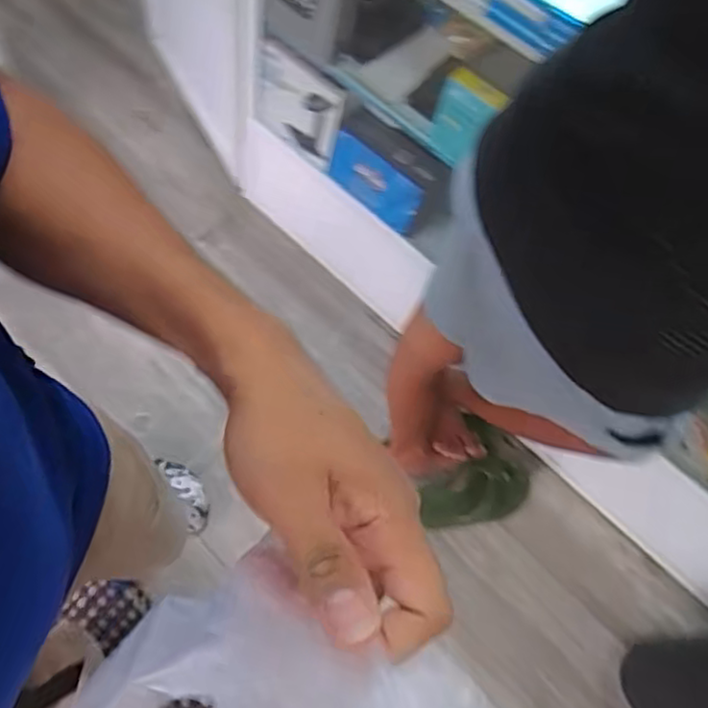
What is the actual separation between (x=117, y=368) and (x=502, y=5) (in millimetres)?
1011

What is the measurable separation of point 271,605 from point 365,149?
101.4 cm

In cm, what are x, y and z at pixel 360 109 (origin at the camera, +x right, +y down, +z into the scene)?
(0.9, -43.5, 114.6)

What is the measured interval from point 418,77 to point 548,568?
0.961m

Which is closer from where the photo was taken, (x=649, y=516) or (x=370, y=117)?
(x=370, y=117)

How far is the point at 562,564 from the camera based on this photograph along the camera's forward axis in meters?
1.391

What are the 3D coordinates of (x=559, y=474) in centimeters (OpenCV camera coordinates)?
(40.6, 23.4, 143.3)

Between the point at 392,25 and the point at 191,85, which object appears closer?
the point at 392,25

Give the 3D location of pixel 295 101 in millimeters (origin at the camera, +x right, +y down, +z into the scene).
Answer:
(-114, -485, 1220)

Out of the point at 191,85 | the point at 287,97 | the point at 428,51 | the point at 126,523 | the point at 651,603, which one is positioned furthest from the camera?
the point at 191,85

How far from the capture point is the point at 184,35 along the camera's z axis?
1.464m

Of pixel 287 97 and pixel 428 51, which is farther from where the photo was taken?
pixel 287 97

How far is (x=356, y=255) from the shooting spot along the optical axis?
174.4cm

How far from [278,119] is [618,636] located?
3.827ft

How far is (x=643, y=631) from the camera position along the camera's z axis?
134.0 cm

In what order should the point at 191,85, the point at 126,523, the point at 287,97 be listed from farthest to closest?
1. the point at 191,85
2. the point at 287,97
3. the point at 126,523

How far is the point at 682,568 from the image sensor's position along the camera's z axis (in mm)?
1355

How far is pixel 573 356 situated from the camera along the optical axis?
2.156 ft

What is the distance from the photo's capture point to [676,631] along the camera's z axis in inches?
52.55

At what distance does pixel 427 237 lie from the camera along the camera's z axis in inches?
48.83

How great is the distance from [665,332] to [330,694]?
44.4cm

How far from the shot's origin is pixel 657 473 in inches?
47.84

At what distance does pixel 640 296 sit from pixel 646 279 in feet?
0.061
